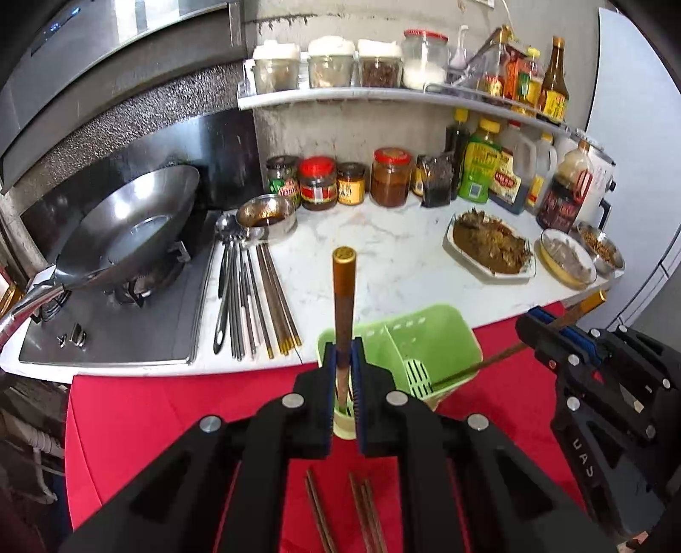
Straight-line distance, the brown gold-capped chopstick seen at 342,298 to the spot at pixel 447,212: 60.5 cm.
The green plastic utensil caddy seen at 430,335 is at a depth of 27.9 cm.
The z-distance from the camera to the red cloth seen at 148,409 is 28.3 cm.
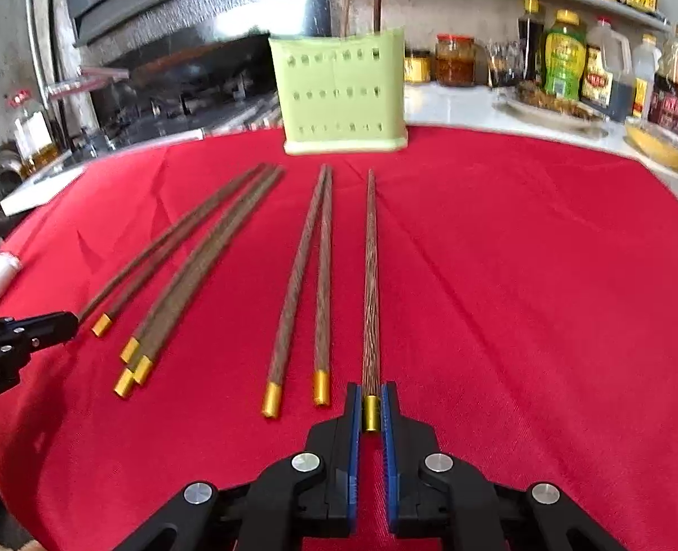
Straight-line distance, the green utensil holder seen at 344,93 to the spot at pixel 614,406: 35.4 cm.
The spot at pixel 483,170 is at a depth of 30.5 cm.
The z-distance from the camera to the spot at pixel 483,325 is 16.7 cm.
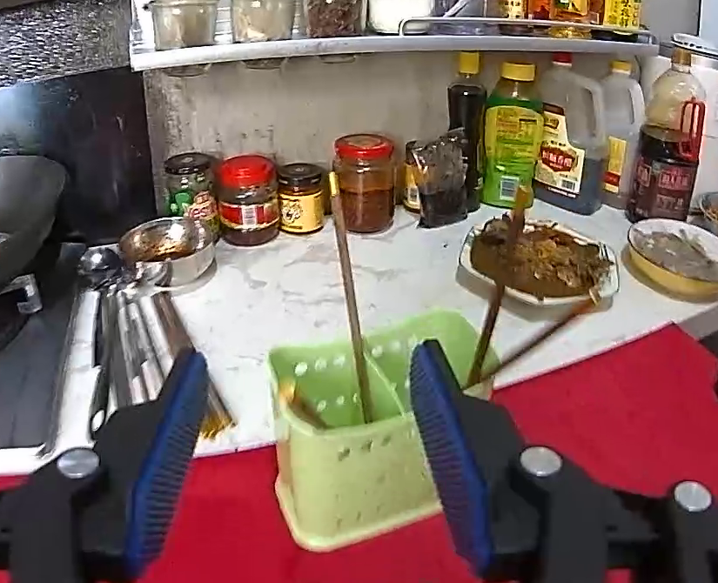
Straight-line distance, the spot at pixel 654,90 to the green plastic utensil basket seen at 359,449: 76.6 cm.
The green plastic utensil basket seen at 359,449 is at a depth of 30.9 cm.
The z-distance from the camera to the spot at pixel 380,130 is 80.1 cm.
